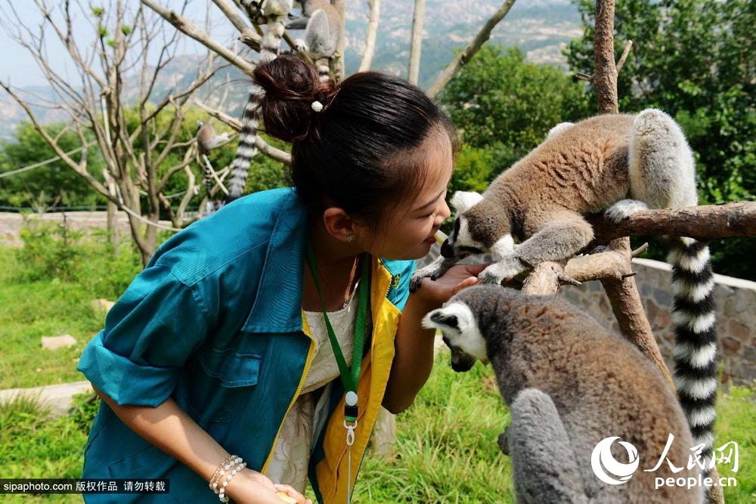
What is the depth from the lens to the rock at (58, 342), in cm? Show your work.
Edge pixels: (40, 344), (77, 341)
Real size parallel to the image plane: about 41.0 cm
Apparent size = sqrt((77 - 40)^2 + (344 - 341)^2) = 37 px
Focal length: about 530 px
Distance = focal length * real size / apparent size = 530 * 41.0 / 37 = 587.3 cm
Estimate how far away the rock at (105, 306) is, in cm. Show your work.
Edge pixels: (92, 302), (111, 308)
Real size parallel to the image plane: about 27.7 cm
Apparent size = sqrt((111 - 92)^2 + (308 - 302)^2) = 20 px
Distance = focal length * real size / apparent size = 530 * 27.7 / 20 = 734.0 cm
